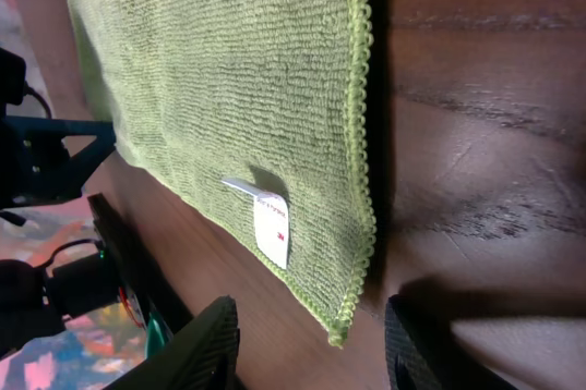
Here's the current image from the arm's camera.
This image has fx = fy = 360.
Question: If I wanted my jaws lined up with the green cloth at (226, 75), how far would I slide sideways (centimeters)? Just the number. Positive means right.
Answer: -2.8

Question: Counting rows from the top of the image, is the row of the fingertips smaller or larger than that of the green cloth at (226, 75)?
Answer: larger

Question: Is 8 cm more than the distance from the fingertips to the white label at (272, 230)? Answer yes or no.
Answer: yes

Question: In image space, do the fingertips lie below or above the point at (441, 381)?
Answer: above

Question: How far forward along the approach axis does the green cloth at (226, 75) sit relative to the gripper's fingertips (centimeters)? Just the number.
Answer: 5.3

